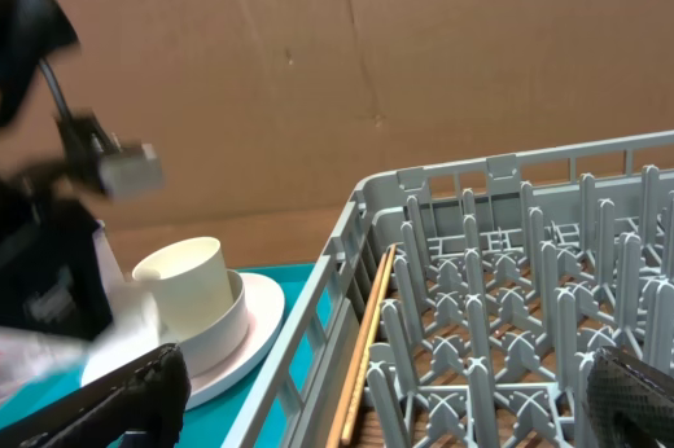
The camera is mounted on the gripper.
> If the cup were shoved to the right across the picture, would it head toward the middle or the edge?
The middle.
> In the camera's view, which way, left or right, should the cup be pushed to move it away from the gripper?
Left.
